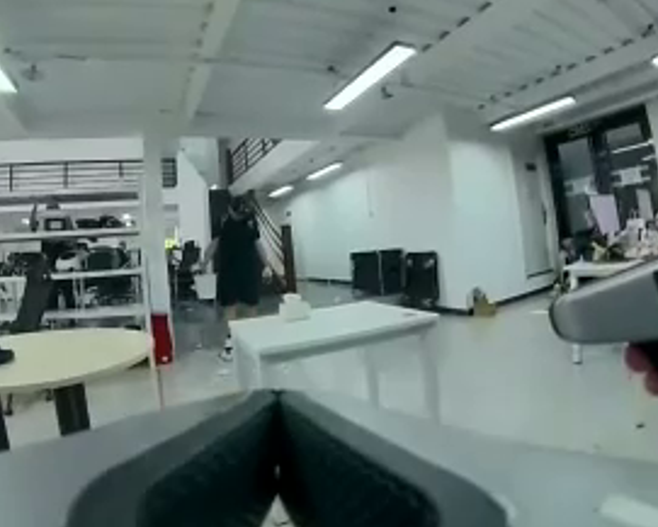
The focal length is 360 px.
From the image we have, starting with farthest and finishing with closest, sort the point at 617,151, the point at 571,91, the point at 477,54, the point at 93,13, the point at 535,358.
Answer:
the point at 617,151
the point at 571,91
the point at 477,54
the point at 535,358
the point at 93,13

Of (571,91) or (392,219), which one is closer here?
(571,91)

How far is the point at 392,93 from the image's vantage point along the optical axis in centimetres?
332.2

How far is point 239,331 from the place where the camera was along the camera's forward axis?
5.026 ft

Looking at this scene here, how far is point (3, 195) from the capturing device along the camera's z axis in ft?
8.857

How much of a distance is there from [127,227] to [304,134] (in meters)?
2.504

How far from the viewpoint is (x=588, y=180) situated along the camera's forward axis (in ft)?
16.318

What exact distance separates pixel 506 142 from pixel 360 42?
130.89 inches

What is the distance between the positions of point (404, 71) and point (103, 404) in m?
4.047

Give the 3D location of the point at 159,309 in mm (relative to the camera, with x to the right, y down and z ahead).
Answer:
(-1791, 524, 3648)

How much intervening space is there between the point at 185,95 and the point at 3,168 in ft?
10.249

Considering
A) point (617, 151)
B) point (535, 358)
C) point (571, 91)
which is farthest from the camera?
point (617, 151)

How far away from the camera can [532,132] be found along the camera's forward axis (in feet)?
18.068

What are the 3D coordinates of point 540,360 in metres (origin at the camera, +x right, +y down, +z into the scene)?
(1.719, 0.809, 2.834)

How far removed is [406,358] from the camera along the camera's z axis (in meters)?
3.344

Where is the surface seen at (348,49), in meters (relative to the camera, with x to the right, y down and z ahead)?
(0.217, -1.920, 2.991)

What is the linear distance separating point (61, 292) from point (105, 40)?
8.363ft

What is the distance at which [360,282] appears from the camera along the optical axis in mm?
5636

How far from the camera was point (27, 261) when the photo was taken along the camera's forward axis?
9.350 ft

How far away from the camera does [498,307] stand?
4999 millimetres

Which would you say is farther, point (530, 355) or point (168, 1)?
point (530, 355)

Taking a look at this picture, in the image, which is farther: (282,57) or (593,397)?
(282,57)

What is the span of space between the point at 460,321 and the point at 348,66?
3.260 metres
